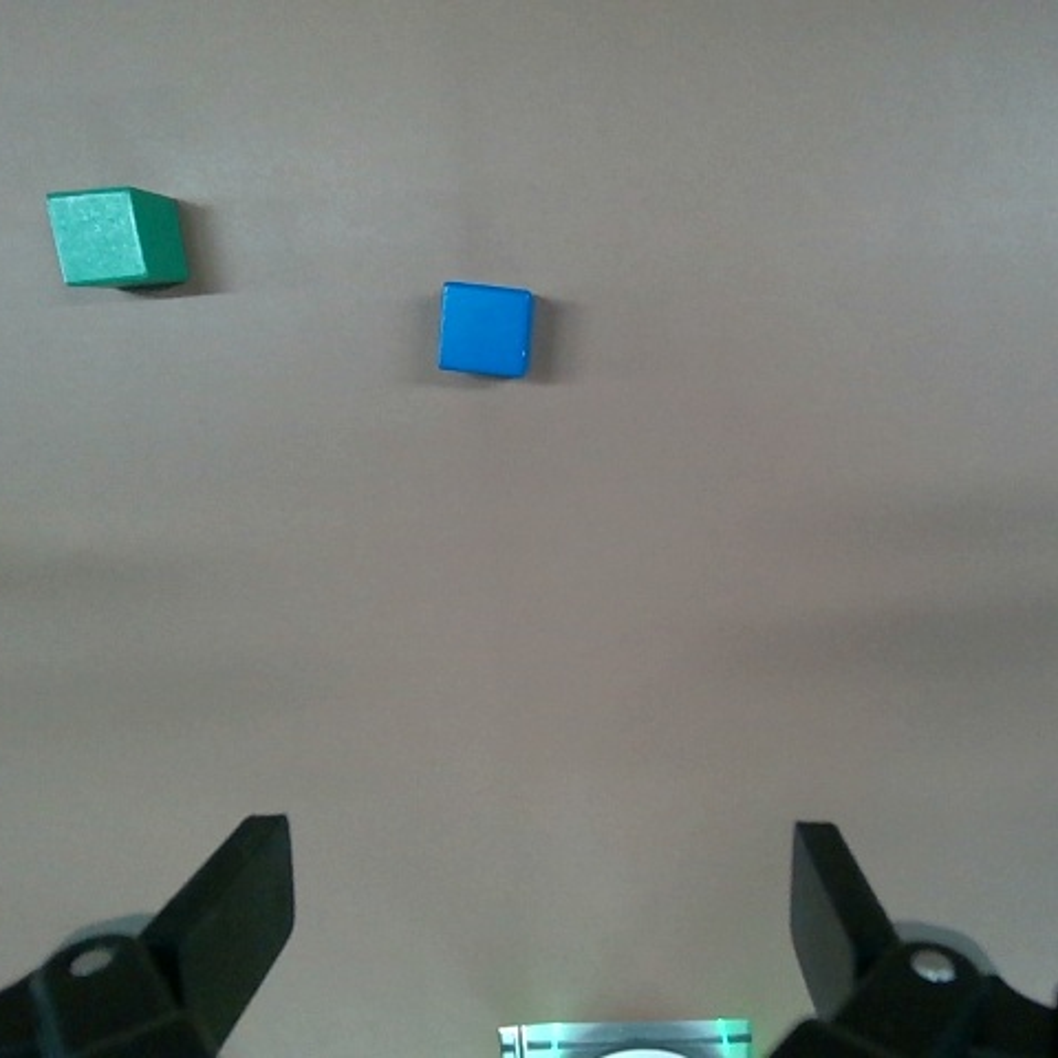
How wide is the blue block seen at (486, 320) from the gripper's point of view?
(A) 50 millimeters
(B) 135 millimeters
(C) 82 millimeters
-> A
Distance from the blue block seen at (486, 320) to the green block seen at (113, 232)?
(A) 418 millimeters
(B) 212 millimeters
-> B
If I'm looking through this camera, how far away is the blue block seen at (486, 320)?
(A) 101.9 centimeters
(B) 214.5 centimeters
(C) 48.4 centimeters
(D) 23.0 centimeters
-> C
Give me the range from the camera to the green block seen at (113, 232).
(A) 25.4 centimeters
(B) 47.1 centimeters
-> B
